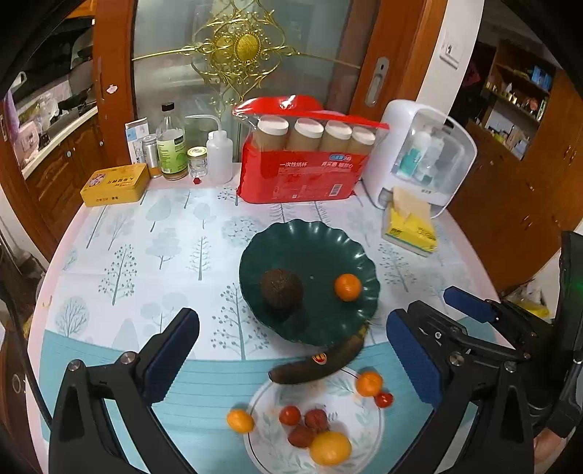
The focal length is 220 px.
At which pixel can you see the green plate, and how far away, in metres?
(309,236), 0.432 metres

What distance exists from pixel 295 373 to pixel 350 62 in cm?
68.1

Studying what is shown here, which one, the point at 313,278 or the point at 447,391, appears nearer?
the point at 447,391

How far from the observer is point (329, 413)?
24.6cm

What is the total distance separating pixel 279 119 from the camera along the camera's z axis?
347mm

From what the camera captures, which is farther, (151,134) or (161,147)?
(151,134)

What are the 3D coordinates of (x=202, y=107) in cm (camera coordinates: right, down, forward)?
(-23.4, -37.2, 47.8)

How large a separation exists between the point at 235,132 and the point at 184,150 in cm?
16.4

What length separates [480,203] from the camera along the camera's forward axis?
1.427 metres

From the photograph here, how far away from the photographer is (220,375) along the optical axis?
25.9 cm

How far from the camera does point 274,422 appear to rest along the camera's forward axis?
230 mm

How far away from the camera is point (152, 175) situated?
1.597 ft

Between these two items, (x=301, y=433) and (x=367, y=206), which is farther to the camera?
(x=367, y=206)

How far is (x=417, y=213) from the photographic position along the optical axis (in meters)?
0.453

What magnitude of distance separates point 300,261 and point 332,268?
59mm

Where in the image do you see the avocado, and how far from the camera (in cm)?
(281, 288), 29.9 cm

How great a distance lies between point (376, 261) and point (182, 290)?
1.217ft

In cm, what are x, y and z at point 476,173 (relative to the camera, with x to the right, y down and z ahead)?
(170.8, -67.6, 143.9)

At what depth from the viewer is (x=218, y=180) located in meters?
0.505

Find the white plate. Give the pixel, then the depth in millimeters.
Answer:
(368, 430), 230 millimeters
